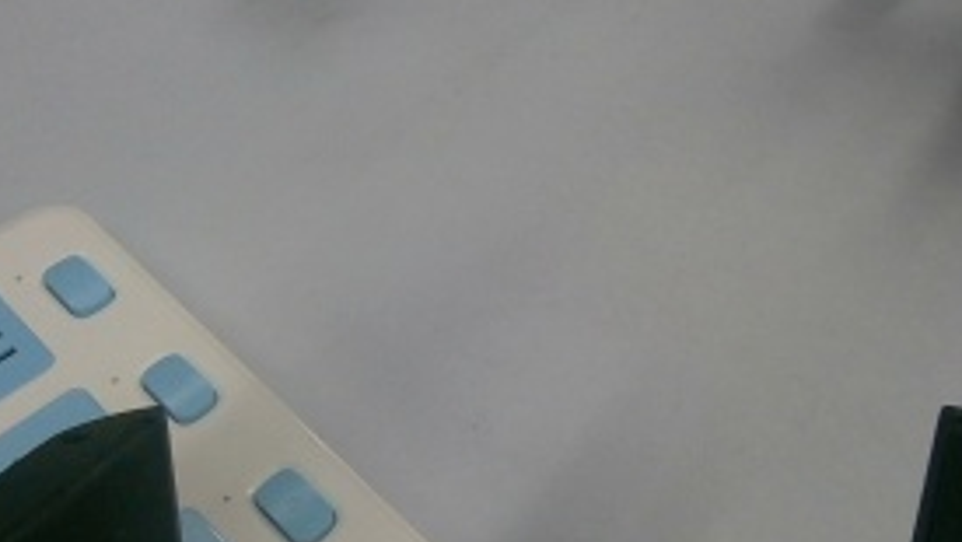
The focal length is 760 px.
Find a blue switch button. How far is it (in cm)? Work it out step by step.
Position in the image: (292, 505)
Opposite edges: (267, 480), (324, 537)
Size in the image = sqrt((324 - 267)**2 + (537 - 480)**2) = 81 px
Actual size ~ 1.9 cm
Depth = focal length * actual size / size in the image = 760 * 1.9 / 81 = 17.8 cm
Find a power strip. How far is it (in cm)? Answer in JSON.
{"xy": [26, 337], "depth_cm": 18.4}
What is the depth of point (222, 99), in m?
0.275
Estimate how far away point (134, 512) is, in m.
0.080
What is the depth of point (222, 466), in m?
0.178
